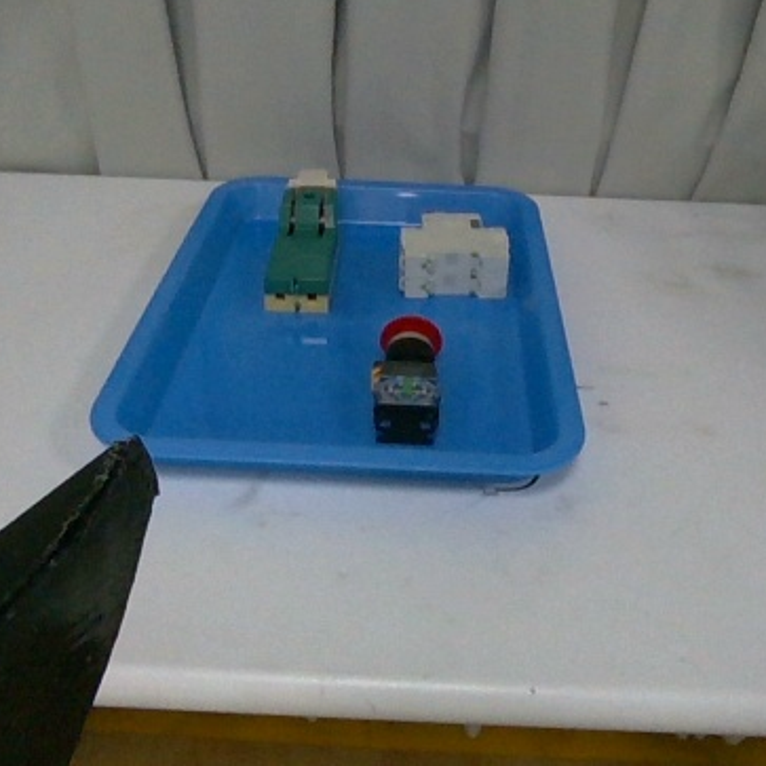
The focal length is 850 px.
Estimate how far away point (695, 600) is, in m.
0.393
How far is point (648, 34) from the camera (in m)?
0.661
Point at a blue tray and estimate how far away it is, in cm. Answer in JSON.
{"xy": [224, 385], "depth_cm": 51.8}
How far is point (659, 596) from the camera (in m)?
0.395
